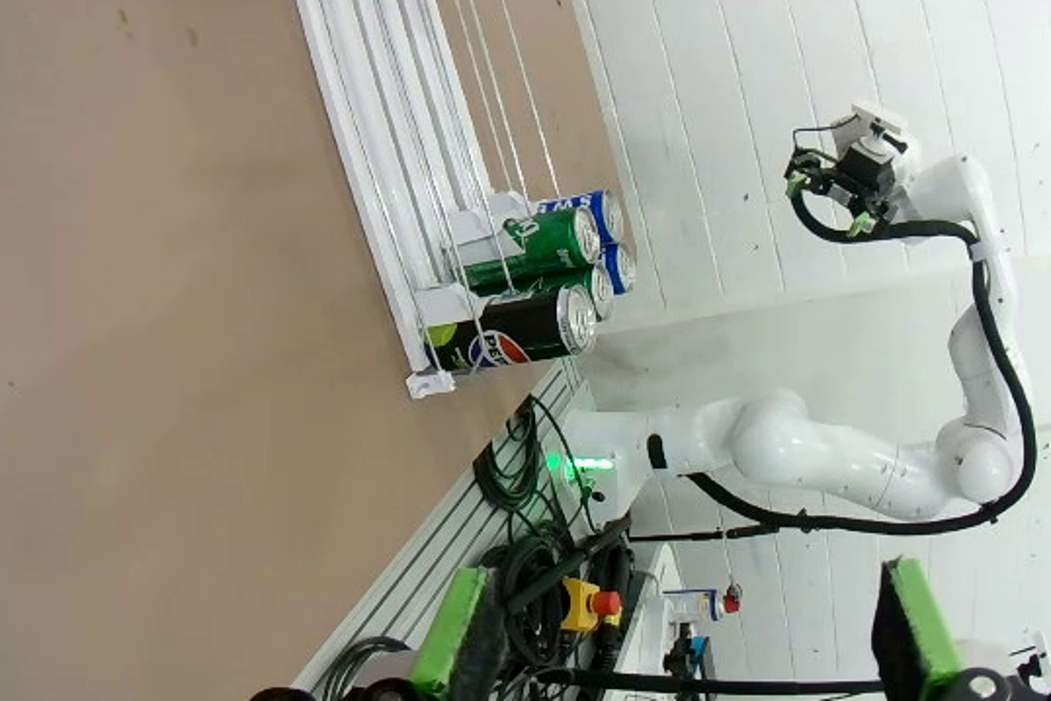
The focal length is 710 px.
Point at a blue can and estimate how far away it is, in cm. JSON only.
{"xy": [618, 262], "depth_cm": 65.9}
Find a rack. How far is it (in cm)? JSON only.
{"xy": [387, 16], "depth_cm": 57.5}
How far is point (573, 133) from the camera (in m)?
0.988
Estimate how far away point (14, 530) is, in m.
0.251
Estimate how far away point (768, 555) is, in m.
2.356
